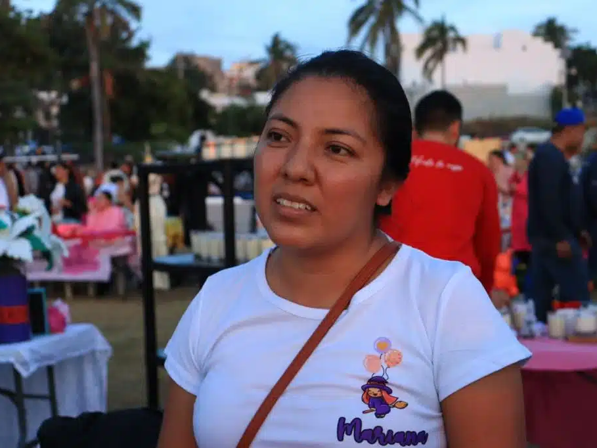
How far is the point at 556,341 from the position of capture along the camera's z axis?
3.77 metres

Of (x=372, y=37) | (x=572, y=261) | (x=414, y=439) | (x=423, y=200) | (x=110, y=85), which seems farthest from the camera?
(x=110, y=85)

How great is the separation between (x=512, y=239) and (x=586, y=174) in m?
1.27

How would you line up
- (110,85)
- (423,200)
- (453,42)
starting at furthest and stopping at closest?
(453,42)
(110,85)
(423,200)

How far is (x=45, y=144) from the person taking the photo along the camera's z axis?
4940 centimetres

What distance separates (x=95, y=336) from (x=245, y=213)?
22.9ft

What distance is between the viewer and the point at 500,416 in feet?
4.89

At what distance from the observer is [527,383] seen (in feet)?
13.4

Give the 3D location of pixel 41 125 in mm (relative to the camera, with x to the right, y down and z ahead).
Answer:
(-14904, -5684, 48963)

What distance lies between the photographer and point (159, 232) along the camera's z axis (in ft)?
32.7

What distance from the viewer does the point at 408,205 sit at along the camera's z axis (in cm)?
379

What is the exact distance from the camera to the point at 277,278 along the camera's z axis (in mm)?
1759

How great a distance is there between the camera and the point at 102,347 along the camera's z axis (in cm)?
489

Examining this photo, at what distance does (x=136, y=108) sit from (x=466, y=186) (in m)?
48.0

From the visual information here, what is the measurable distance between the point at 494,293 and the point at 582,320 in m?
0.47

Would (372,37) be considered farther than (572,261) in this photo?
Yes

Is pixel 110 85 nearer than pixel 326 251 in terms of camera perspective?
No

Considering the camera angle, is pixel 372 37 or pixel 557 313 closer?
pixel 557 313

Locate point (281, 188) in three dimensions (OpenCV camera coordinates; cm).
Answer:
(-3, -7, 159)

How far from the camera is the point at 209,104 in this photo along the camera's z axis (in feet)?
196

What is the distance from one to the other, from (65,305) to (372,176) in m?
3.47

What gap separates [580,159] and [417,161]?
16188mm

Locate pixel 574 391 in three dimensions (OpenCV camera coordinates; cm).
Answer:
(131, 80, 402)
